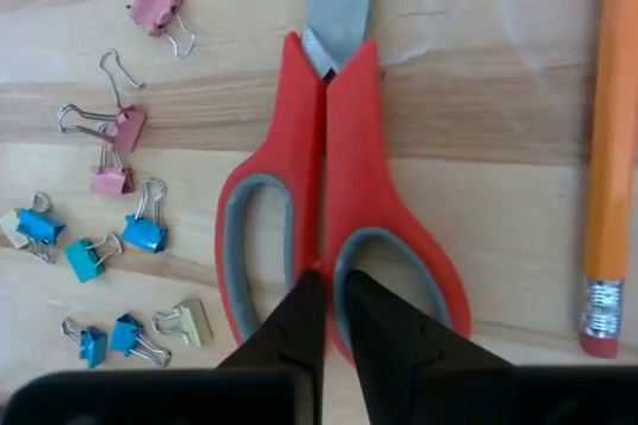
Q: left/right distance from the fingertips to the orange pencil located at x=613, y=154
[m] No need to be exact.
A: right: 0.05 meters
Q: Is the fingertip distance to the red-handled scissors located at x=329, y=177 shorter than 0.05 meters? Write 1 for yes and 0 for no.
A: 1
